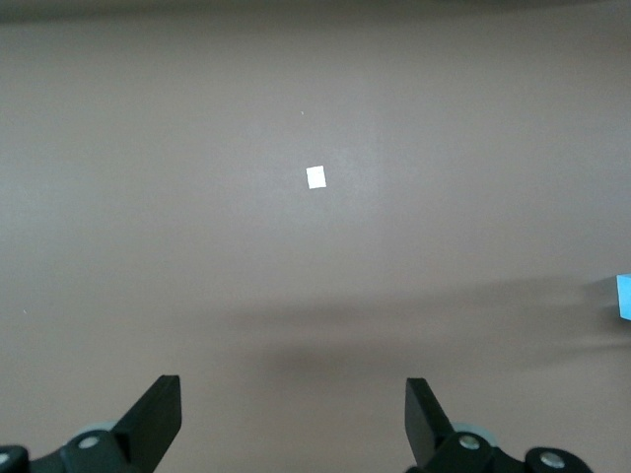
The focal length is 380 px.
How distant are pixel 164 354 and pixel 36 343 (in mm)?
195

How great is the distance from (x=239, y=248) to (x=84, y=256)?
0.23 meters

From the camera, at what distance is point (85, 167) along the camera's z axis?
0.56m

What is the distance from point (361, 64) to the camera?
538 mm

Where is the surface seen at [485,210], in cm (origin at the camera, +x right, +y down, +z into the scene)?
(23.8, -4.3, 54.3)

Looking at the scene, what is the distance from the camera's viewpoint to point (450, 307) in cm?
55.0

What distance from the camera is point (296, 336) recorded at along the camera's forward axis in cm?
55.8

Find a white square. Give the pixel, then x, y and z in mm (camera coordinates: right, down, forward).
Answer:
[315,177], at (-4, -90, 547)

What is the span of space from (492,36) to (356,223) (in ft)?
1.06

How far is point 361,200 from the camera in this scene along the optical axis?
54.7cm

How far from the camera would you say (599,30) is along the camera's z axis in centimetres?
52.6

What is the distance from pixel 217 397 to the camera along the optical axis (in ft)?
1.85

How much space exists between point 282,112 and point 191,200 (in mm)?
182

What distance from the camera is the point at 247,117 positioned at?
545mm

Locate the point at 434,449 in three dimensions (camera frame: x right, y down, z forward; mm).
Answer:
(35, 63, 114)
